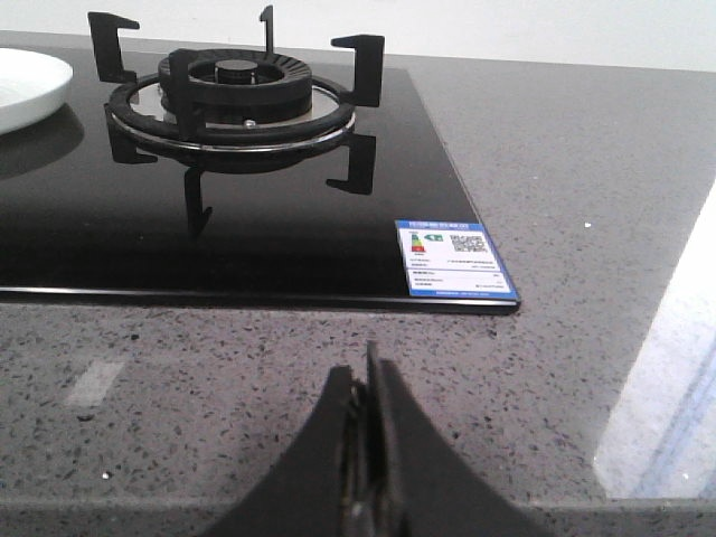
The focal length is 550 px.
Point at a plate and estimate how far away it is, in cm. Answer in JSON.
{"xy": [36, 78], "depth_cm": 41.2}
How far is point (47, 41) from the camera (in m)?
0.600
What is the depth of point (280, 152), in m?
0.358
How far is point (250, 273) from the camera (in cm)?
23.6
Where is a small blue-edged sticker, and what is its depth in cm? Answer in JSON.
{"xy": [451, 260], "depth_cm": 25.6}
